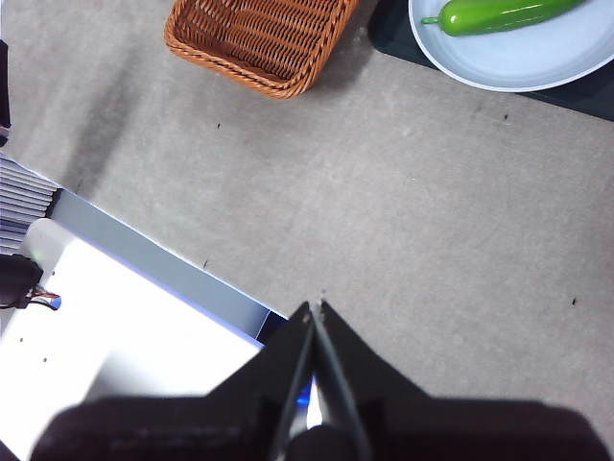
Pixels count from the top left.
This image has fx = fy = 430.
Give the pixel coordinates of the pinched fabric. I don't see the pinched fabric anywhere in the frame.
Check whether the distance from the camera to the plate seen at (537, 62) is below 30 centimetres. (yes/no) No.
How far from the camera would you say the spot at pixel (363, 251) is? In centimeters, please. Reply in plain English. By my estimate, the spot at pixel (363, 251) is 40.9 centimetres from the camera.
